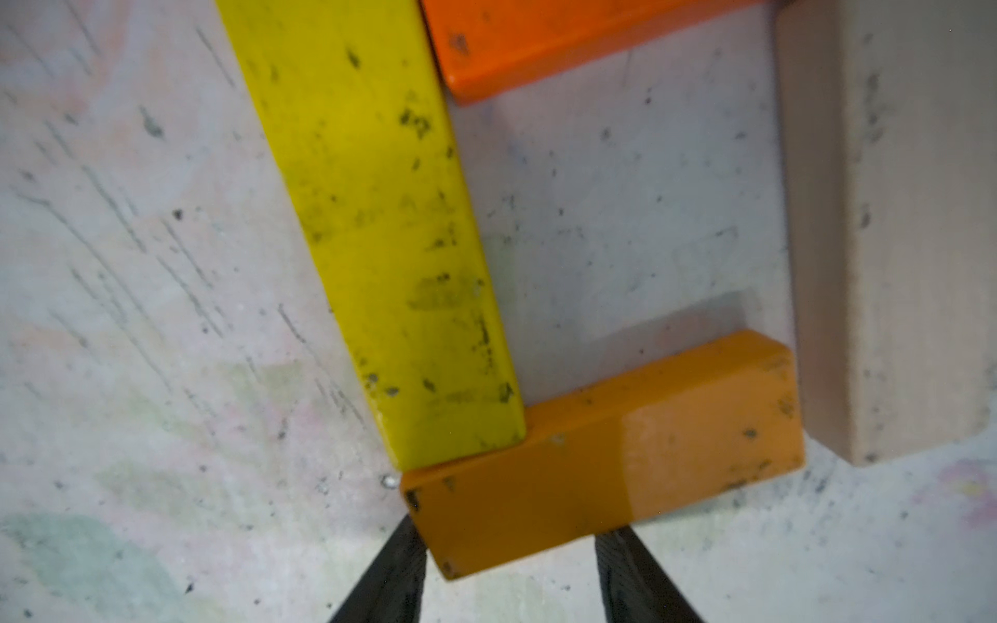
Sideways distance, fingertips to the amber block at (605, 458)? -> Right by 2.1 cm.
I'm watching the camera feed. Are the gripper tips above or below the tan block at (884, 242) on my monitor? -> Below.
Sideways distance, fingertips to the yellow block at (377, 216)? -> Left by 2.2 cm.
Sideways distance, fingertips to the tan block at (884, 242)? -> Right by 7.0 cm.
